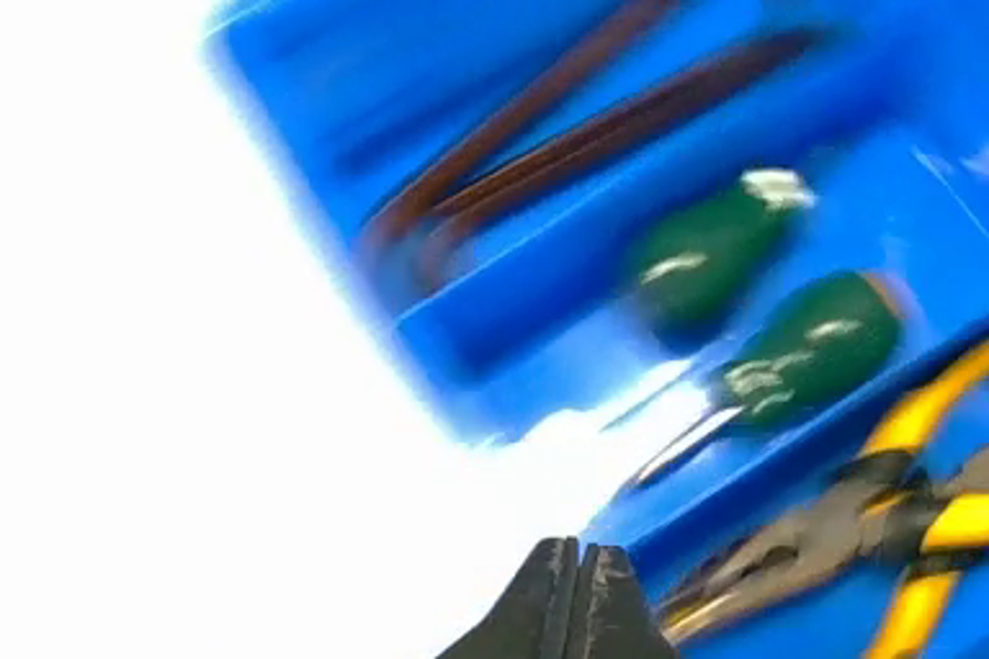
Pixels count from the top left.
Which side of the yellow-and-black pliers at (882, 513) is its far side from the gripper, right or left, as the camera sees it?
right
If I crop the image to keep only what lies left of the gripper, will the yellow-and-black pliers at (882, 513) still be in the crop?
no
